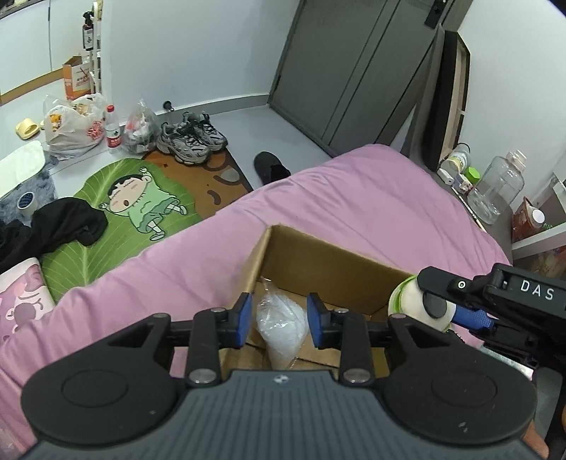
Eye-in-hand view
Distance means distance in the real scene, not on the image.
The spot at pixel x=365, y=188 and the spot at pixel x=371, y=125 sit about 0.832 metres from each other.
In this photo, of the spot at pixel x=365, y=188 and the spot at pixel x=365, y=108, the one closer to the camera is the spot at pixel x=365, y=188.
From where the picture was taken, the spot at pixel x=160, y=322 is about 0.086 metres away.
